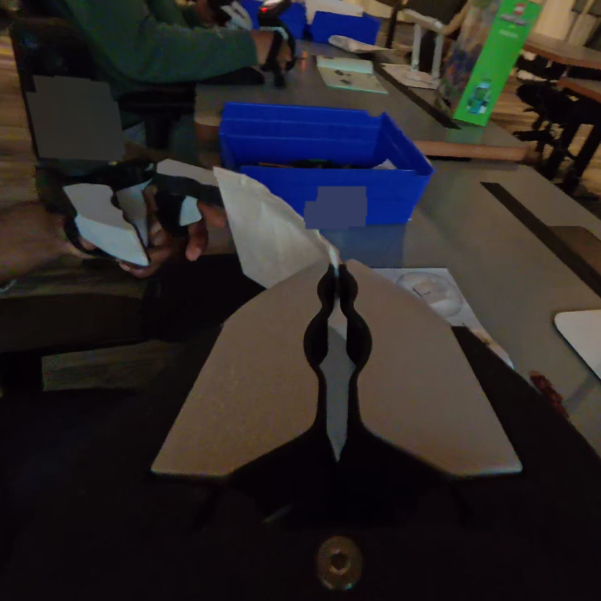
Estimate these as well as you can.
<question>How far does the point at (316, 18) lie from the point of view of this shot? Report lengths in mm.</question>
<answer>1450mm</answer>
<question>For this image, is the point at (316, 174) less than 1000mm away from the camera? (Y/N)</question>
<answer>Y</answer>
<question>Tell me how far it is between the point at (88, 554) and the point at (316, 174). Report lengths in mm.</question>
<answer>502mm</answer>
<question>Let me know the depth of the point at (589, 337). Report lengths in mm.</question>
<answer>455mm</answer>
<question>Relative to the camera, is the point at (392, 141) nearer than the point at (88, 554)? (Y/N)</question>
<answer>N</answer>
<question>Depth to the point at (503, 489), please. Report lengths in mm.</question>
<answer>59mm</answer>
<question>The point at (510, 418) — depth? Report lengths in mm.</question>
<answer>69mm</answer>
<question>The point at (510, 418) and the point at (316, 18): distance? Report lengths in mm.</question>
<answer>1764mm</answer>
